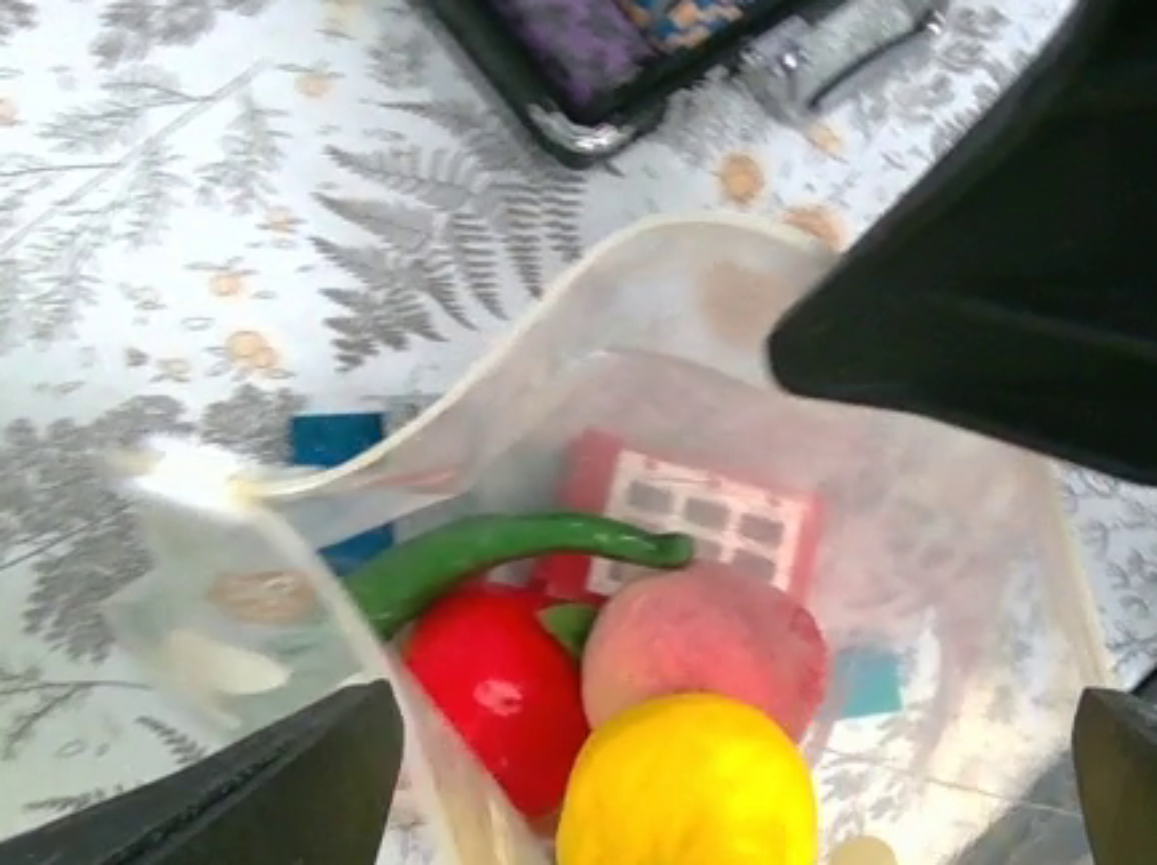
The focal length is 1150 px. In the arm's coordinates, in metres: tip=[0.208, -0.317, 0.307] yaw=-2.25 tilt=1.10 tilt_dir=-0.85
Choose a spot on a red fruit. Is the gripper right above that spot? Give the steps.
Red fruit: at (501, 687)
Spot straight below the gripper: (525, 764)
Error right in the picture ≈ -0.008 m
Error up in the picture ≈ 0.023 m
Picture right, in the arm's axes = (cos(yaw), sin(yaw)) = (cos(-2.25), sin(-2.25)) = (-0.628, -0.778)
Picture up, in the arm's axes = (-sin(yaw), cos(yaw)) = (0.778, -0.628)
Move = error right * picture right + error up * picture up = -0.008 * (-0.628, -0.778) + 0.023 * (0.778, -0.628) = (0.023, -0.008) m
Goal = tip + move = (0.208, -0.317) + (0.023, -0.008) = (0.231, -0.325) m
Length of the move = sqrt(0.023^2 + (-0.008)^2) = 0.024 m
Lined up (within 0.02 m)? 0.024 >= 0.02, so no
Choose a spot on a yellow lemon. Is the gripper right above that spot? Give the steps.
Yellow lemon: at (690, 836)
Spot straight below the gripper: (525, 764)
Error right in the picture ≈ 0.027 m
Error up in the picture ≈ -0.019 m
Picture right, in the arm's axes = (cos(yaw), sin(yaw)) = (cos(-2.25), sin(-2.25)) = (-0.628, -0.778)
Picture up, in the arm's axes = (-sin(yaw), cos(yaw)) = (0.778, -0.628)
Move = error right * picture right + error up * picture up = 0.027 * (-0.628, -0.778) + (-0.019) * (0.778, -0.628) = (-0.032, -0.009) m
Goal = tip + move = (0.208, -0.317) + (-0.032, -0.009) = (0.176, -0.326) m
Length of the move = sqrt((-0.032)^2 + (-0.009)^2) = 0.033 m
Lined up (within 0.02 m)? 0.033 >= 0.02, so no
